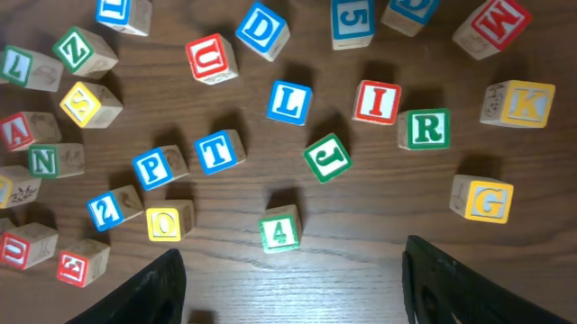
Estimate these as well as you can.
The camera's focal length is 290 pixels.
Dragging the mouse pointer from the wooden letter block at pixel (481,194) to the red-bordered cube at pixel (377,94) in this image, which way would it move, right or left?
Left.
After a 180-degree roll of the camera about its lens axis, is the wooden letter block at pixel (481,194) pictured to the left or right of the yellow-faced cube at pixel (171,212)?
Left.
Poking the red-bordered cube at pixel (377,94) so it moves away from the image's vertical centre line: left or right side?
Left.
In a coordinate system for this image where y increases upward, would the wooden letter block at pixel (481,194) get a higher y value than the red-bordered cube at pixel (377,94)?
No.
